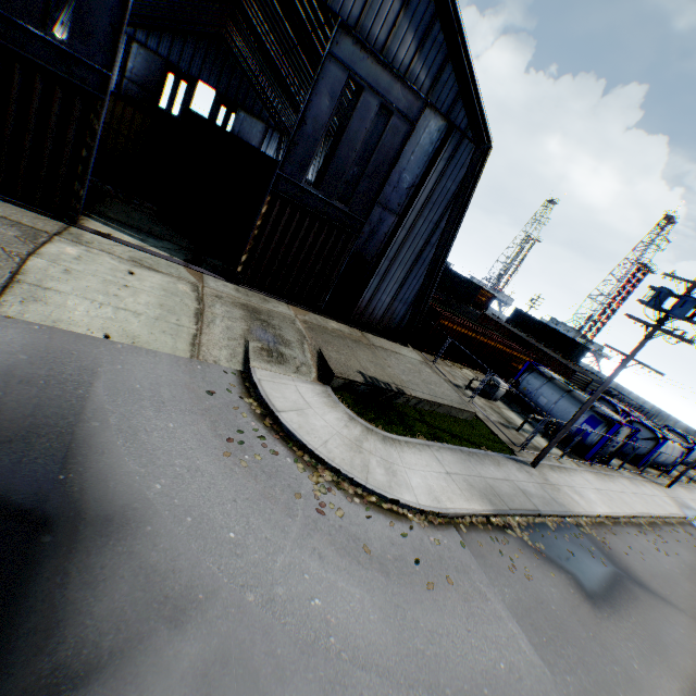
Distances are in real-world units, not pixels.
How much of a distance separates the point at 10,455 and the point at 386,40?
55.5ft

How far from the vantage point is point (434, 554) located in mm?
8211

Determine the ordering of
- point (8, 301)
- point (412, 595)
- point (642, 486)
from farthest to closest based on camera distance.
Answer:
point (642, 486) → point (8, 301) → point (412, 595)

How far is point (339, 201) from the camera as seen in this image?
15.7m

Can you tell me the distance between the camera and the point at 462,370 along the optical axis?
2564 centimetres

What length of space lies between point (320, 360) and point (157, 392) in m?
6.27

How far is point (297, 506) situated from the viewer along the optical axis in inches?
293

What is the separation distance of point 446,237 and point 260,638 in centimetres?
1818

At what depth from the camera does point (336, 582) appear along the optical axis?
6359 mm

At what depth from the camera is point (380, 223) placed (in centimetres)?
1688

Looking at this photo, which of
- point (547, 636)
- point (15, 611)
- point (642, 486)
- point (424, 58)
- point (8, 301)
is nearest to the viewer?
point (15, 611)

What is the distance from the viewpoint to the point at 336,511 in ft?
25.7

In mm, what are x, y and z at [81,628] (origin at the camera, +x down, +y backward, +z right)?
(3382, -4203, -3225)

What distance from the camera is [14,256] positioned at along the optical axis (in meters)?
9.14

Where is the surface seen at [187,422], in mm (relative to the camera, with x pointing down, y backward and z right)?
(1704, -7961, -3669)

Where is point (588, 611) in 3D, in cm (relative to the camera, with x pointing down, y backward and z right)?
(695, -917, 635)

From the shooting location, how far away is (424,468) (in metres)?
11.0

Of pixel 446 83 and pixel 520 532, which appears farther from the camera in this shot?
pixel 446 83

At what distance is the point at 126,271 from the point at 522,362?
2843 cm

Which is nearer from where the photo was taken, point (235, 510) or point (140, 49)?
point (235, 510)

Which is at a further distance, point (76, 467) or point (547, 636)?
point (547, 636)

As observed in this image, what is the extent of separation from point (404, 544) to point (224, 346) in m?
7.71

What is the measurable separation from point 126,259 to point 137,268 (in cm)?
63
